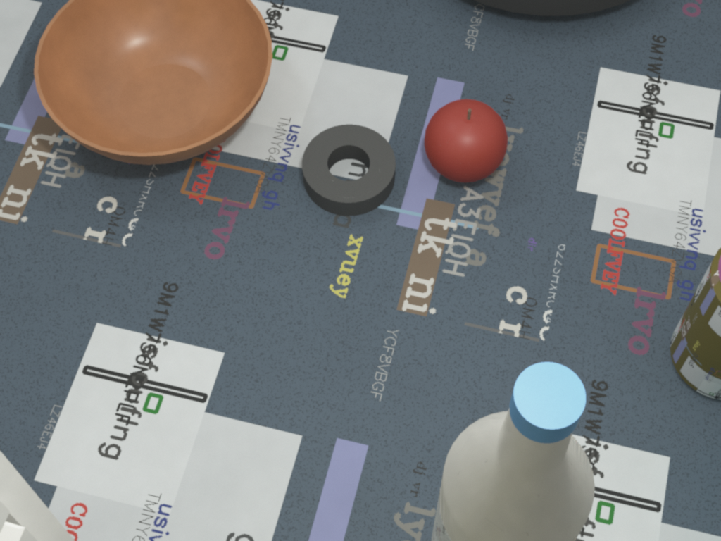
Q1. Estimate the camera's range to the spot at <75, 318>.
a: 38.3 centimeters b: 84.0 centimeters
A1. b

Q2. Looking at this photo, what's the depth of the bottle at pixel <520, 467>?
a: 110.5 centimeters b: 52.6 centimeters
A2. b

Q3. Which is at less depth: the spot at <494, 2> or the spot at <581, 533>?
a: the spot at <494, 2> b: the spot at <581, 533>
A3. b

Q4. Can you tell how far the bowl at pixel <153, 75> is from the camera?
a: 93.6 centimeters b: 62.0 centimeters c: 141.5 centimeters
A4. a

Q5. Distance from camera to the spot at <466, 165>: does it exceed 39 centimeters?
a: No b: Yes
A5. b

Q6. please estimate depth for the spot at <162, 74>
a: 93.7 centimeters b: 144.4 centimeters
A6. a

